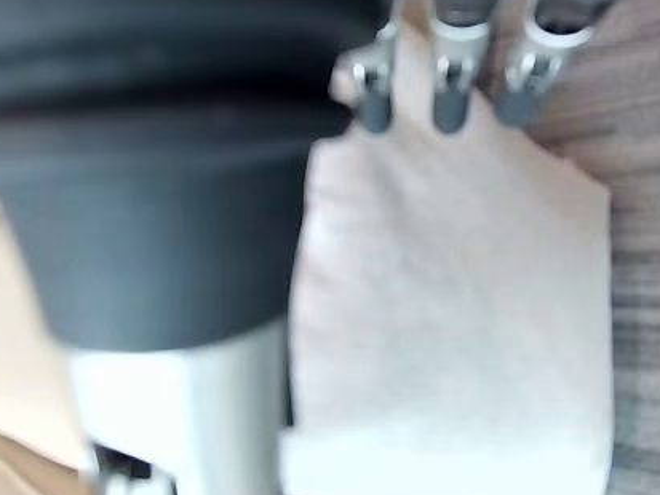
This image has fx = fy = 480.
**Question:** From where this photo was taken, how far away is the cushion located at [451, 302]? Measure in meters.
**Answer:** 0.328 m

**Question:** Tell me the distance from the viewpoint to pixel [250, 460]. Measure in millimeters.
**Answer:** 102 mm

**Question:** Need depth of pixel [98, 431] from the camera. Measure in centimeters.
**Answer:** 7.3 cm

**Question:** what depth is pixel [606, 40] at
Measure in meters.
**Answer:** 0.580 m

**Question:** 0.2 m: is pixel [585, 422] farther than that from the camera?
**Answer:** yes

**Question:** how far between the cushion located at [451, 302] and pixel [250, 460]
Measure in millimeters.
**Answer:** 247 mm

